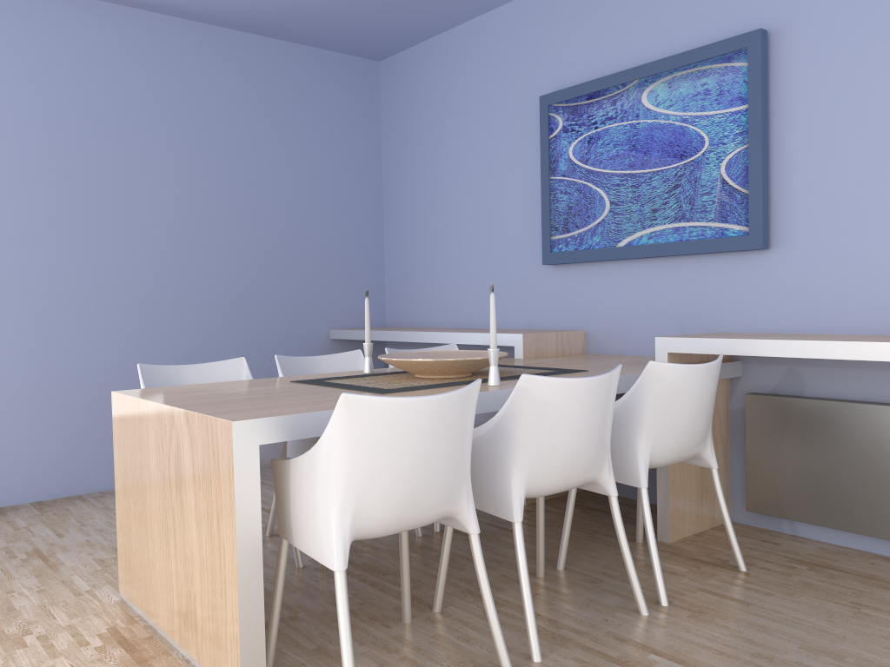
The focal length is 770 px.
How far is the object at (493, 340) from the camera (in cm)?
257.7
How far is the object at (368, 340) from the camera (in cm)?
316.7
